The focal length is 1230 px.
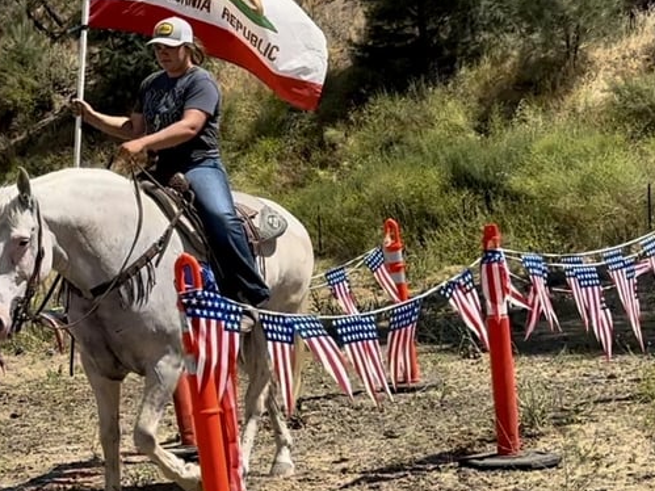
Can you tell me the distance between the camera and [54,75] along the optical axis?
130 ft

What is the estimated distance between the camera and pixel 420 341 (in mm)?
13771

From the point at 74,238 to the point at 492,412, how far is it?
4314mm

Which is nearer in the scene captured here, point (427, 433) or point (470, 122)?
point (427, 433)

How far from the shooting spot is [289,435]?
8.17 meters

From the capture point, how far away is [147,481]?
807 cm

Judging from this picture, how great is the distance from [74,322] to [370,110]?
2379 centimetres

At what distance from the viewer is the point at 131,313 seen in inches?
255

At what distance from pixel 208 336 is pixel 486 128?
73.5ft

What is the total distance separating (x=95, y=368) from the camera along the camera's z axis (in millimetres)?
6671

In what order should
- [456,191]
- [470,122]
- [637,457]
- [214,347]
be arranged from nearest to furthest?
[214,347] < [637,457] < [456,191] < [470,122]

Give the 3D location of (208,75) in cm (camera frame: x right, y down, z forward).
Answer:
(-68, -96, 695)

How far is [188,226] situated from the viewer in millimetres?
6993

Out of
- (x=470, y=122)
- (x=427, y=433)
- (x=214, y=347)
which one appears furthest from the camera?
(x=470, y=122)

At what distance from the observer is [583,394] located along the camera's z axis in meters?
9.82

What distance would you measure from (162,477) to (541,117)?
64.3 feet

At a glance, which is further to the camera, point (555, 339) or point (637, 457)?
point (555, 339)

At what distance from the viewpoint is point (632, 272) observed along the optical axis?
30.7 ft

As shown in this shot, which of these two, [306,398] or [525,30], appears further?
[525,30]

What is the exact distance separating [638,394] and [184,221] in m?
4.30

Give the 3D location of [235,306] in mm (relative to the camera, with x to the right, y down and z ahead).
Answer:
(-448, 297, 5964)

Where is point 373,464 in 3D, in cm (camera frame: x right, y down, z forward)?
(30, 145, 809)

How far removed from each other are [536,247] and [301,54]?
11.0 meters
